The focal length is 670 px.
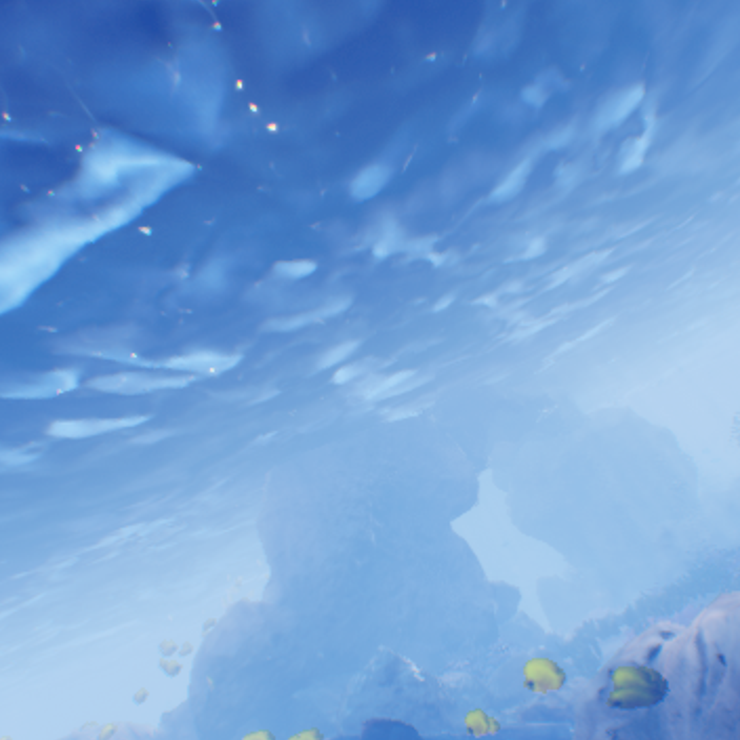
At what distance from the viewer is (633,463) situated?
36685 millimetres

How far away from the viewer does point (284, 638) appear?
2115cm

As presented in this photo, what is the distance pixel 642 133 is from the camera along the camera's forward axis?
14807 mm

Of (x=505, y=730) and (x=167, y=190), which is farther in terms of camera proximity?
(x=505, y=730)

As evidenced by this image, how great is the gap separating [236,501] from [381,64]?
22.2m

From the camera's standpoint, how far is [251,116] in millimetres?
9541

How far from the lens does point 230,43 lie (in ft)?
27.6

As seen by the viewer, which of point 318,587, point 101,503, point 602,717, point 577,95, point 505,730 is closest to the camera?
point 602,717

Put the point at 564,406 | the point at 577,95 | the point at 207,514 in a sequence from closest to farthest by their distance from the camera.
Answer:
the point at 577,95 < the point at 207,514 < the point at 564,406

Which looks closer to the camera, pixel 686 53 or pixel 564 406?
pixel 686 53

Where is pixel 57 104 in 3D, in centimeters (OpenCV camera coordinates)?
(-328, -274, 817)

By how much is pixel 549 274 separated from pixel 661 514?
73.6 ft

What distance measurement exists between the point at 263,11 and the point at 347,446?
19493mm

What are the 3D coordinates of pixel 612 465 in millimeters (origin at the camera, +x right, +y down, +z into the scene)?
(13697, 5460, 36161)

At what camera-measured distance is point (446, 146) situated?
12.1 metres

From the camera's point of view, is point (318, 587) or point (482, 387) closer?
point (318, 587)

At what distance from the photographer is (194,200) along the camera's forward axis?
1052 cm

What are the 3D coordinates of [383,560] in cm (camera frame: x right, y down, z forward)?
(58, 739, 2503)

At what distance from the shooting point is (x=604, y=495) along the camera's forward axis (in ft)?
117

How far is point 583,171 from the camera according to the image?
15.2m

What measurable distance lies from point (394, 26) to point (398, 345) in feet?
37.6

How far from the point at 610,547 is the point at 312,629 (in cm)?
2069

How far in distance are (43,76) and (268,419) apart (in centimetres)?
1378
